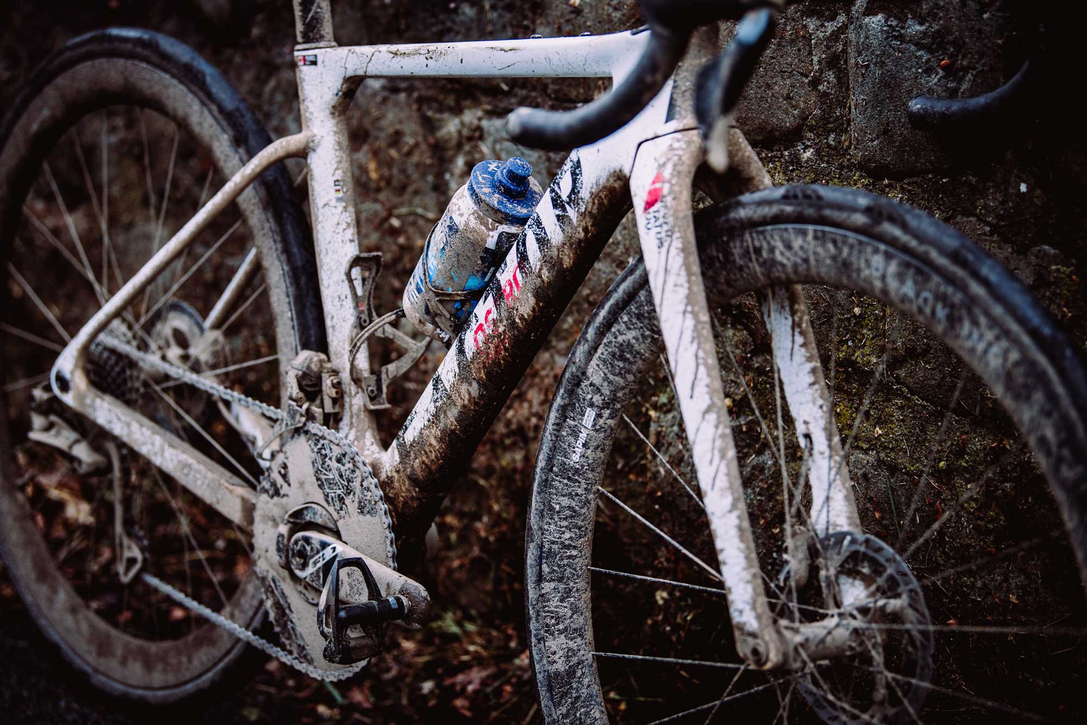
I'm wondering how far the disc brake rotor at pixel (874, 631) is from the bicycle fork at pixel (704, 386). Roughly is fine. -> 22 cm
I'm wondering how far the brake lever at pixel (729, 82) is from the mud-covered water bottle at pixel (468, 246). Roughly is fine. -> 37 cm
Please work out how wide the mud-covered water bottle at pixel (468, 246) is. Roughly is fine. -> 7 cm
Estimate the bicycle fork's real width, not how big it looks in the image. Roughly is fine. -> 11 cm
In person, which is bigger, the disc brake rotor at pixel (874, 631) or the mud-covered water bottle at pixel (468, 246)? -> the mud-covered water bottle
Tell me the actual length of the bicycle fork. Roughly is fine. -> 43 cm
